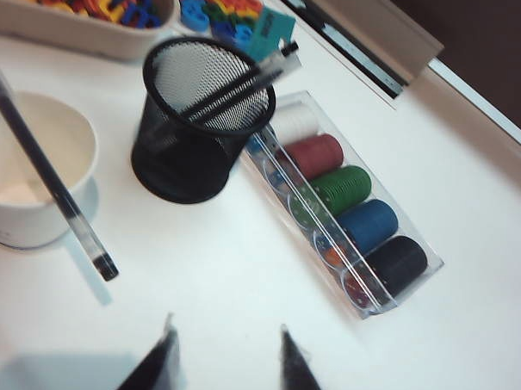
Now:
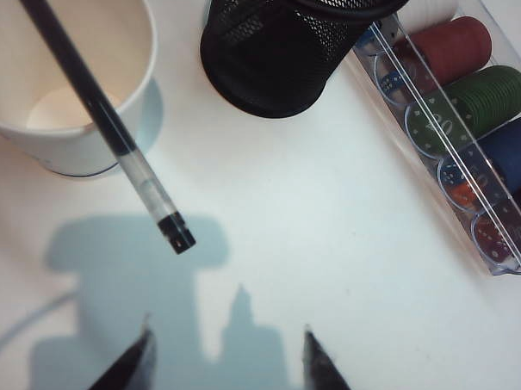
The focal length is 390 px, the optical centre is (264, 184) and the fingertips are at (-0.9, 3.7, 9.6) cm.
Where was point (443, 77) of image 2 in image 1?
[310, 173]
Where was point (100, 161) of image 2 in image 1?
[46, 233]
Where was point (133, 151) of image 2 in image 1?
[78, 215]
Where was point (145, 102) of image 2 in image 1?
[85, 194]
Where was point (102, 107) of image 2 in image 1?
[59, 186]
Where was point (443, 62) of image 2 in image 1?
[308, 163]
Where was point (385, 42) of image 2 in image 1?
[268, 150]
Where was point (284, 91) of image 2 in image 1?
[196, 183]
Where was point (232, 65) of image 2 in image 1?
[156, 166]
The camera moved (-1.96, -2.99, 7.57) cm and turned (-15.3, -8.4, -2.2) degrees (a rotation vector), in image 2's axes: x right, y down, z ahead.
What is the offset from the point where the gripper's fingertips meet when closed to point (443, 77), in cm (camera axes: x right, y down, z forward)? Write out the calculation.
Match in image 1: (310, 173)
Lens distortion: small
Corrected for the turn = (310, 173) rotated by (15.3, 8.4, 2.2) degrees = (376, 66)
Disparity in x = 376 − 443 = -67 px
Pixels from centre = 376 − 264 = 112 px
Depth = (focal length × move right − pixels from centre × move ahead) / disparity = (390 × (-1.96) − 112 × 7.57) / (-67) = (-764.4 − 847.84) / (-67) = -1612.24 / (-67) = 24.1 cm
Right of the camera = (x − centre x) × depth / focal length = (443 − 264) × 24.1 / 390 = 11.1 cm
Down from the camera = (y − centre y) × depth / focal length = (77 − 184) × 24.1 / 390 = -6.6 cm
Offset = (right, down, depth) − fingertips = (11.1, -6.6, 24.1) − (-0.9, 3.7, 9.6) = (12.0, -10.3, 14.5) cm
Is that point where the fingertips would close? no
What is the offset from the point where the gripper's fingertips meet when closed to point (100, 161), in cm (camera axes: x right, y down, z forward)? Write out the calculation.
Match in image 1: (46, 233)
Lens distortion: small
Corrected for the turn = (46, 233) rotated by (15.3, 8.4, 2.2) degrees = (116, 121)
Disparity in y = 121 − 161 = -40 px
Pixels from centre = 121 − 184 = -63 px
Depth = (focal length × move down − pixels from centre × move ahead) / disparity = (390 × (-2.99) − (-63) × 7.57) / (-40) = (-1166.1 − (-476.91)) / (-40) = -689.19 / (-40) = 17.2 cm
Right of the camera = (x − centre x) × depth / focal length = (100 − 264) × 17.2 / 390 = -7.2 cm
Down from the camera = (y − centre y) × depth / focal length = (161 − 184) × 17.2 / 390 = -1.0 cm
Offset = (right, down, depth) − fingertips = (-7.2, -1.0, 17.2) − (-0.9, 3.7, 9.6) = (-6.3, -4.7, 7.6) cm
Is that point where the fingertips would close? no
